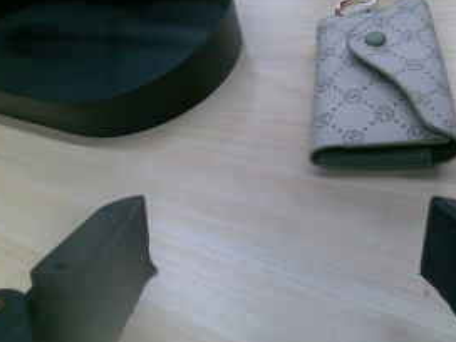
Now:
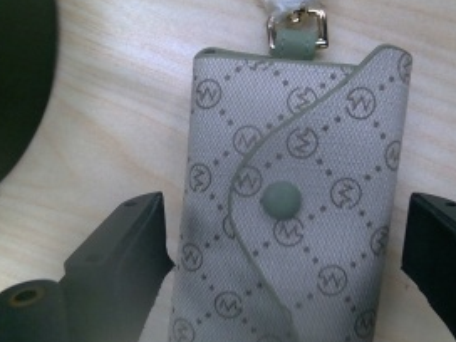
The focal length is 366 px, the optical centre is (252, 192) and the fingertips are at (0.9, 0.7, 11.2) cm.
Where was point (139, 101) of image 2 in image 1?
[286, 62]
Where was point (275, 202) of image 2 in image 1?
[372, 38]
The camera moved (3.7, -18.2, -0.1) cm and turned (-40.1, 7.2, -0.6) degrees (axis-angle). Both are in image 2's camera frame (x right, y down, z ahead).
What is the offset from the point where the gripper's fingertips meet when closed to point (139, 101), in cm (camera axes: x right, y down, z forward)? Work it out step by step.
Match in image 1: (286, 62)
Lens distortion: small
Corrected for the turn = (286, 62) rotated by (40.1, -7.2, 0.6) degrees = (251, -429)
Shift in y = -429 - 101 = -530 px
Pixels from centre = -429 - 192 = -621 px
Depth = (focal length × move down - pixels from centre × move ahead) / shift = (366 × (-18.2) - (-621) × (-0.1)) / (-530) = (-6661.2 - 62.1) / (-530) = -6723.3 / (-530) = 12.7 cm
Right of the camera = (x - centre x) × depth / focal length = (139 - 252) × 12.7 / 366 = -3.9 cm
Down from the camera = (y - centre y) × depth / focal length = (101 - 192) × 12.7 / 366 = -3.2 cm
From the fingertips = (right, down, depth) - fingertips = (-3.9, -3.2, 12.7) - (0.9, 0.7, 11.2) = (-4.8, -3.9, 1.5) cm
Between the fingers? no
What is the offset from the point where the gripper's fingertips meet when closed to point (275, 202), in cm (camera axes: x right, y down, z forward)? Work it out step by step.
Match in image 1: (372, 38)
Lens distortion: small
Corrected for the turn = (372, 38) rotated by (40.1, -7.2, 0.6) degrees = (416, -486)
Shift in y = -486 - 202 = -688 px
Pixels from centre = -486 - 192 = -678 px
Depth = (focal length × move down - pixels from centre × move ahead) / shift = (366 × (-18.2) - (-678) × (-0.1)) / (-688) = (-6661.2 - 67.8) / (-688) = -6729 / (-688) = 9.8 cm
Right of the camera = (x - centre x) × depth / focal length = (275 - 252) × 9.8 / 366 = 0.6 cm
Down from the camera = (y - centre y) × depth / focal length = (202 - 192) × 9.8 / 366 = 0.3 cm
From the fingertips = (right, down, depth) - fingertips = (0.6, 0.3, 9.8) - (0.9, 0.7, 11.2) = (-0.3, -0.4, -1.4) cm
Between the fingers? yes
